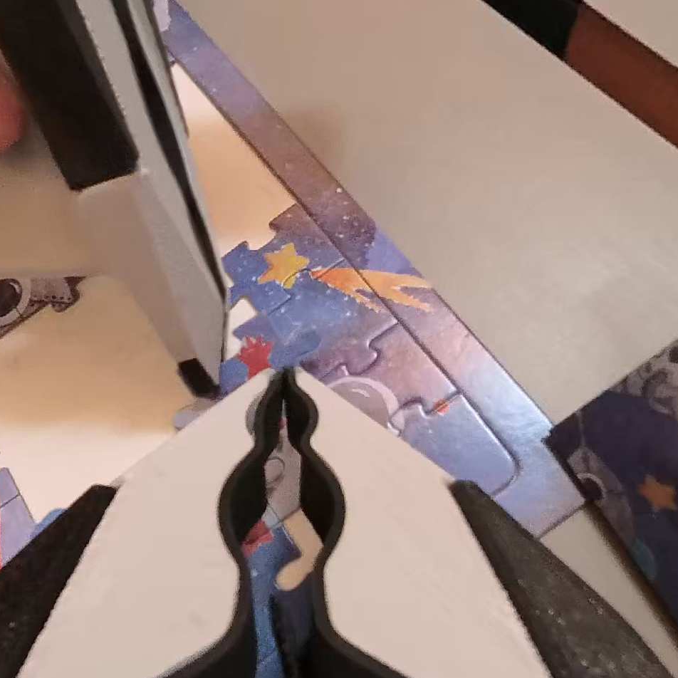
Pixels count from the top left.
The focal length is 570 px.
Quick check: how far is the surface at (595, 218) from the surface at (431, 332) (cm)? Answer in JSON. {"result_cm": 5.9}
I want to know how far the surface at (629, 131) is from the camera. I need it in cm. Answer in JSON. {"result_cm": 19.5}
How much distance lies between the surface at (83, 138) and the surface at (629, 262), point to point (cm)? Answer in JSON. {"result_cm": 14.7}
How far away from the viewer does the surface at (431, 332) sit (cm)? Answer in JSON. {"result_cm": 17.5}
What is the direct line distance between the surface at (544, 482) and the surface at (91, 673) (cm)? Answer in JSON. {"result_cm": 12.6}
I want to know how far the surface at (629, 262) is from the camera. I need it in cm. Answer in JSON. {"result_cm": 17.8}
What's farther from the viewpoint: the surface at (91, 673) or the surface at (544, 482)? Answer in JSON. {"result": "surface at (544, 482)"}
